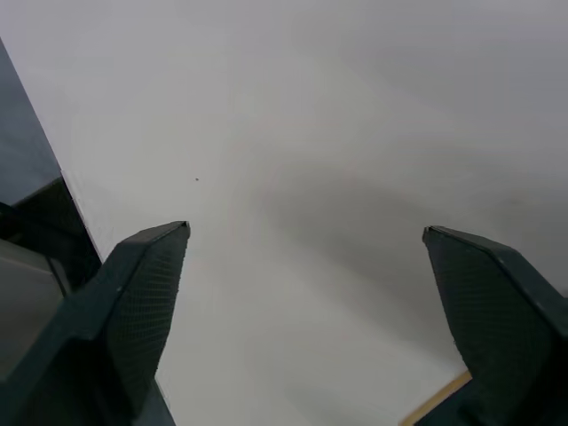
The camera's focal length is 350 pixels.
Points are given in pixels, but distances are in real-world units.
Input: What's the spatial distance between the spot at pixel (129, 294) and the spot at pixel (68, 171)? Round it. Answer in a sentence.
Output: Going straight from the spot at pixel (129, 294) to the spot at pixel (68, 171) covers 19 centimeters.
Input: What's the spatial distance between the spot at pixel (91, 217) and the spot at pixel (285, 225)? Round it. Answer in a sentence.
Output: Going straight from the spot at pixel (91, 217) to the spot at pixel (285, 225) covers 12 centimeters.
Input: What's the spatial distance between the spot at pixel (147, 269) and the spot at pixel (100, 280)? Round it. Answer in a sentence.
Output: Going straight from the spot at pixel (147, 269) to the spot at pixel (100, 280) covers 1 centimeter.
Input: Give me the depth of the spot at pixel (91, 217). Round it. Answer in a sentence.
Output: The z-distance from the camera to the spot at pixel (91, 217) is 19 centimeters.
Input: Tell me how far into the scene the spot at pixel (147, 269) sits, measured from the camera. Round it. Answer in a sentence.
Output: Looking through the camera, the spot at pixel (147, 269) is about 7 centimeters away.
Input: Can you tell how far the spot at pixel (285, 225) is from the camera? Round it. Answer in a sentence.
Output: The z-distance from the camera to the spot at pixel (285, 225) is 15 centimeters.
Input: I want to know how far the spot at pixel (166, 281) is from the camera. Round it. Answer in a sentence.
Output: The spot at pixel (166, 281) has a depth from the camera of 8 centimeters.
